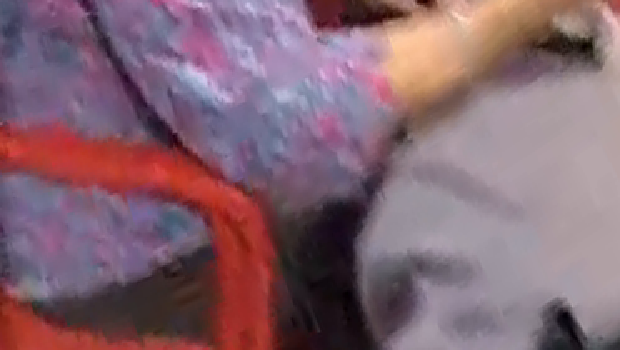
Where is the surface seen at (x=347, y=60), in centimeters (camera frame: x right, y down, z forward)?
(2.4, -7.3, 82.1)

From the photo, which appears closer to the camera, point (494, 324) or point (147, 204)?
point (494, 324)

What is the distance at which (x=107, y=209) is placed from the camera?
0.934 metres

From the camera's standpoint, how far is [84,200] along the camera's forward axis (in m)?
0.925

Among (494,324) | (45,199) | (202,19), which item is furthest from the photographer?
(45,199)

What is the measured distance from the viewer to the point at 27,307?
1038mm

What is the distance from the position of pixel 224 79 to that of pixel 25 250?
26.7 cm

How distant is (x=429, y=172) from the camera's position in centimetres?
80.3

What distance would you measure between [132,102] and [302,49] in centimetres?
13.5

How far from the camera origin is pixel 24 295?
102.6 centimetres

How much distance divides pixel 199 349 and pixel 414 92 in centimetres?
31.6

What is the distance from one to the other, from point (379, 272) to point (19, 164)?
27.3 centimetres

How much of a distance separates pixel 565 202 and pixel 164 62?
26.7 cm

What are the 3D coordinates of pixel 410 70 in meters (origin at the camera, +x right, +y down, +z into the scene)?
(0.068, -0.071, 0.868)

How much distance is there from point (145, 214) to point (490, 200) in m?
0.273

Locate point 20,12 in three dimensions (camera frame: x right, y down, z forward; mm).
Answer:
(-197, -111, 874)

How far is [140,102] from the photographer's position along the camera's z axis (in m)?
0.848

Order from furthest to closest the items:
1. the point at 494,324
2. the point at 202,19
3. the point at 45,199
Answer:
the point at 45,199
the point at 202,19
the point at 494,324

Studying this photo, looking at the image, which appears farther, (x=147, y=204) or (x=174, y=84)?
(x=147, y=204)

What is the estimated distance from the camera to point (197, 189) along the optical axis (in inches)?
36.01

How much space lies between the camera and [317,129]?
2.837 ft

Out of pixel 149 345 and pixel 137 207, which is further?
pixel 149 345

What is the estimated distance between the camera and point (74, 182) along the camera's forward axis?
90.6cm
